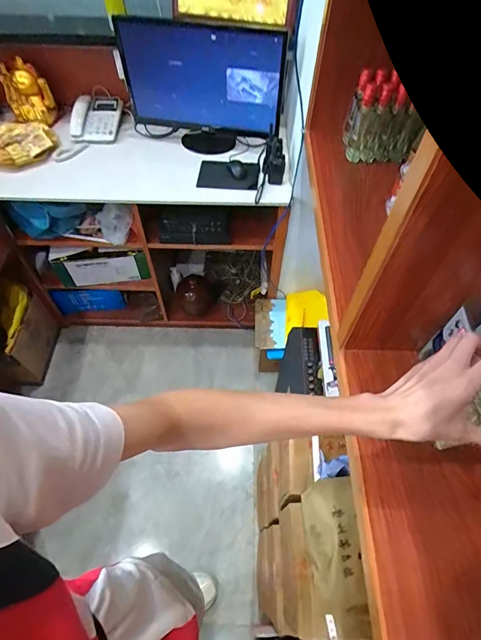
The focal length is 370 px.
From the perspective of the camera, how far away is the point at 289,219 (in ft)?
4.133

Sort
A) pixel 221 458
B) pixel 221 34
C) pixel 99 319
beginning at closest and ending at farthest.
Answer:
1. pixel 221 34
2. pixel 221 458
3. pixel 99 319

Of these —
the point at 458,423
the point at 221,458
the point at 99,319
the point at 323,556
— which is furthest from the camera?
the point at 99,319

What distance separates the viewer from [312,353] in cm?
116.4

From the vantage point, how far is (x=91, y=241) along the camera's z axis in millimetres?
1363

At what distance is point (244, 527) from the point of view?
131.3 centimetres

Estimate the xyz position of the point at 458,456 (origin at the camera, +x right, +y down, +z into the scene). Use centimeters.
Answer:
(29.5, 18.5, 50.2)

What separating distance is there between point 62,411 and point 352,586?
24.51 inches

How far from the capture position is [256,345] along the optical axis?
1522mm

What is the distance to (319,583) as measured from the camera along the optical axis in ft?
2.237

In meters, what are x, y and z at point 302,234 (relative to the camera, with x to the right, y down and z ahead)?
(0.227, -0.315, 1.361)

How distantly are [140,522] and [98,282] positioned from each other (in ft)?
3.099

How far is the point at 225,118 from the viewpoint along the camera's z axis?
1253 millimetres

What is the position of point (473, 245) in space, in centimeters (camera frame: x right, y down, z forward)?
(26.0, -8.3, 41.4)

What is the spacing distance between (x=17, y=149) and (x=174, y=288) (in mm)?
828

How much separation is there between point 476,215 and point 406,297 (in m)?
0.132

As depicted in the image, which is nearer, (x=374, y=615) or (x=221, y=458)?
(x=374, y=615)

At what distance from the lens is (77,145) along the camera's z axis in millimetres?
1266

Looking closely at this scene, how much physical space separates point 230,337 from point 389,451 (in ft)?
4.282

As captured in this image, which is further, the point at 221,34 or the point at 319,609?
the point at 221,34

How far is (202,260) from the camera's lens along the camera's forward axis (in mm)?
1939

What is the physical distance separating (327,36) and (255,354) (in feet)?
4.091

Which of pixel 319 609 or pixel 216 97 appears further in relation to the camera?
pixel 216 97
